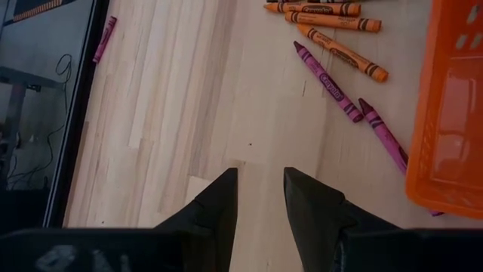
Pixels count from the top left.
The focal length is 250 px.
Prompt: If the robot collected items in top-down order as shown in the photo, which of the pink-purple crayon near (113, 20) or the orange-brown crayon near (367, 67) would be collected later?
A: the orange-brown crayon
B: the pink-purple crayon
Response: A

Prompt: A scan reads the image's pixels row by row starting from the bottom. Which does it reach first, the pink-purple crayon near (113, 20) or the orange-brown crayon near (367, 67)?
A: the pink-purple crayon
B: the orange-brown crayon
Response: B

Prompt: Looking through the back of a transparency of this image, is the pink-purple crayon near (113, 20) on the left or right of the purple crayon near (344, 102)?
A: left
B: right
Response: B

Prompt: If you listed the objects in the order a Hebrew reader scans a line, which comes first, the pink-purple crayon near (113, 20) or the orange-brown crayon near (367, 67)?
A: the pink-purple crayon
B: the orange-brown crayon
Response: B

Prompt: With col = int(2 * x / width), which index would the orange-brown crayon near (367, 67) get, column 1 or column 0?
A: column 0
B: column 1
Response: B

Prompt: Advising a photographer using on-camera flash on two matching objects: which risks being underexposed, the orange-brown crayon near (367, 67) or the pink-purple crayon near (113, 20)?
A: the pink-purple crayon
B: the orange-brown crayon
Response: A

